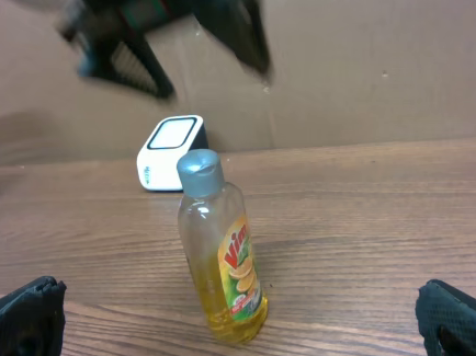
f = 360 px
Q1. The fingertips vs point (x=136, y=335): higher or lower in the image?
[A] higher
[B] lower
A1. A

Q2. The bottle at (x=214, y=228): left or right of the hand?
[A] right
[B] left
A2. B

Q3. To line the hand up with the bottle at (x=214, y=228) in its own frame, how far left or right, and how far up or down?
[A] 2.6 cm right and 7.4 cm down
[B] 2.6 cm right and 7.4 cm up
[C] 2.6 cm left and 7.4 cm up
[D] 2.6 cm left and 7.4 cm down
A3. D

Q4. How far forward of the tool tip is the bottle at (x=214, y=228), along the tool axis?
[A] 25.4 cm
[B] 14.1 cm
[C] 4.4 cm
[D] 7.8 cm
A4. B

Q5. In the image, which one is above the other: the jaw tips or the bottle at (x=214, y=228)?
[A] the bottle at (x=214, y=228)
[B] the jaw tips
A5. A

